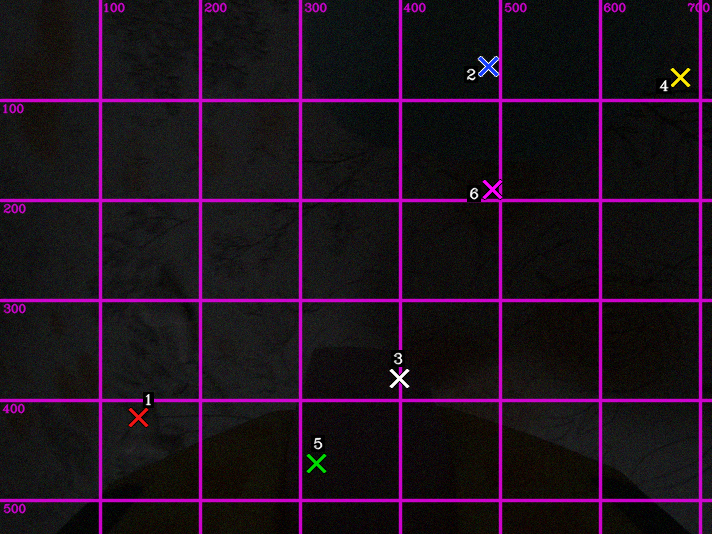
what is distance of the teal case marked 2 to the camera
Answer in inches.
I'd estimate 2.6 in.

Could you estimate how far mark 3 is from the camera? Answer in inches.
The camera is 3.2 in from mark 3.

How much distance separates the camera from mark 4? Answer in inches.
Depth: 2.9 in.

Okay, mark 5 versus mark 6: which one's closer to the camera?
Mark 5, I think.

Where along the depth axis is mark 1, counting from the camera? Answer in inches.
Close to 8.2 in.

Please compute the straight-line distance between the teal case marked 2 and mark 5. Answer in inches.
About 2.6 in.

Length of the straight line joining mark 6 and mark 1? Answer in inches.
roughly 7.8 in

